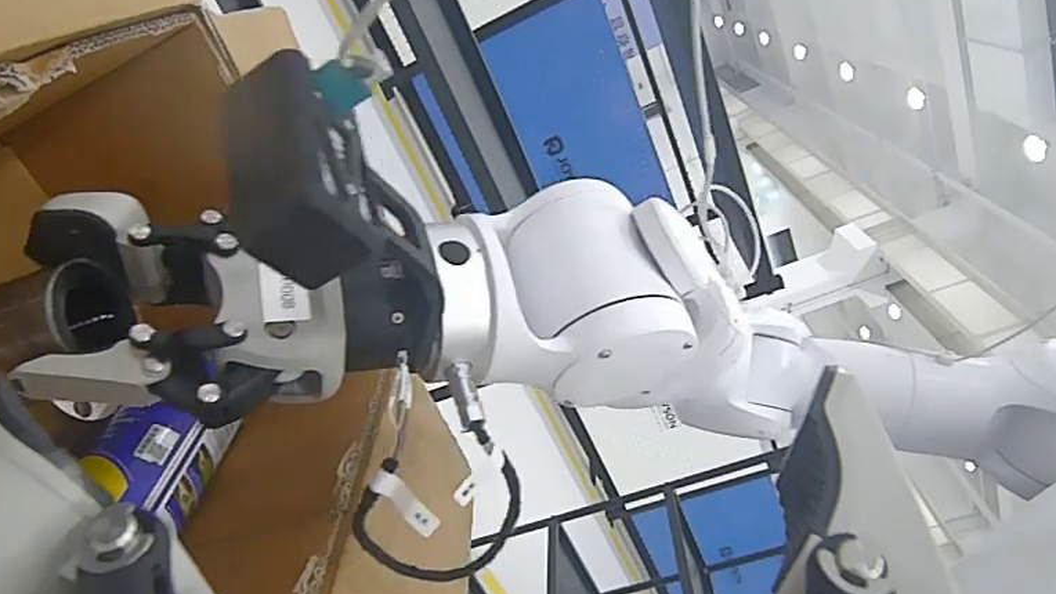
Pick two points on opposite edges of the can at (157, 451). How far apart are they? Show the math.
Real span ≈ 6.0 cm
Opposite edges: (108, 423), (209, 480)
Span in pixels = sqrt((209 - 108)^2 + (480 - 423)^2) = 116 px
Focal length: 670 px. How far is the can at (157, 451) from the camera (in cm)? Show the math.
Depth = focal length * real span / span in pixels = 670 * 6.0 / 116 = 34.7 cm
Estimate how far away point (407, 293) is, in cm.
27.3
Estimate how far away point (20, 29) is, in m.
0.209
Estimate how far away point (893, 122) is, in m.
5.417
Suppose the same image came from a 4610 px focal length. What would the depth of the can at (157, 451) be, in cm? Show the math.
Depth = focal length * real span / span in pixels = 4610 * 6.0 / 116 = 238.4 cm
